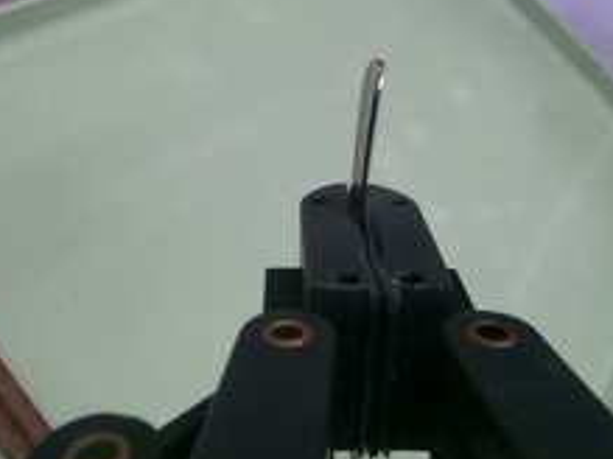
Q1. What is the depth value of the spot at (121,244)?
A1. approximately 7.8 in

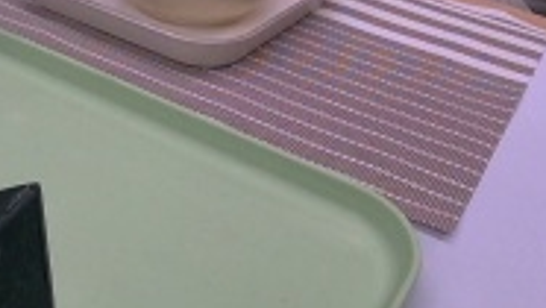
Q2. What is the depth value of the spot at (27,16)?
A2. approximately 13.9 in

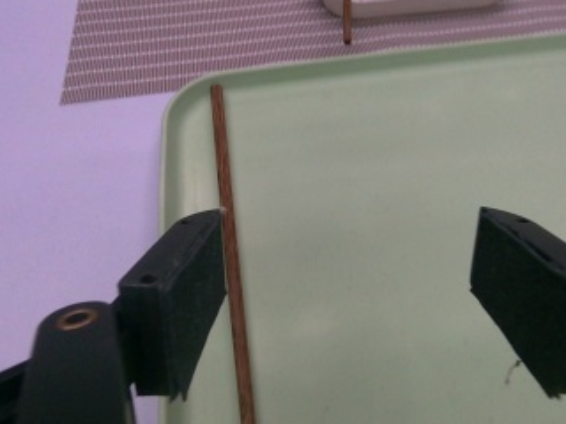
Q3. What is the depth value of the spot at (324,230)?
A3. approximately 7.4 in

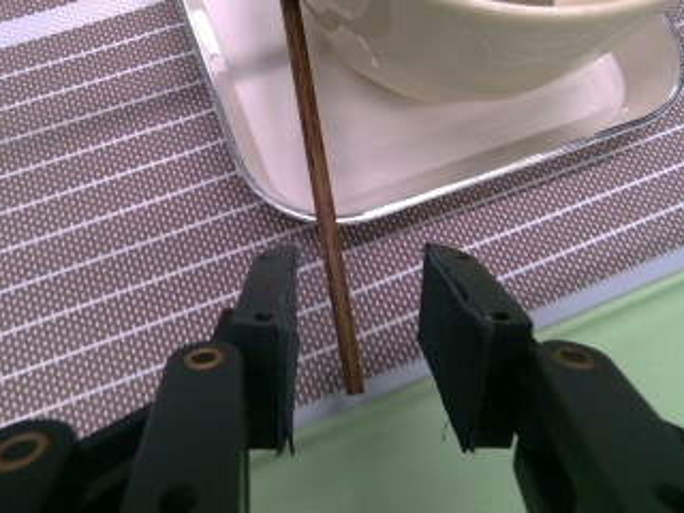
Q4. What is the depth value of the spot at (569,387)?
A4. approximately 2.6 in

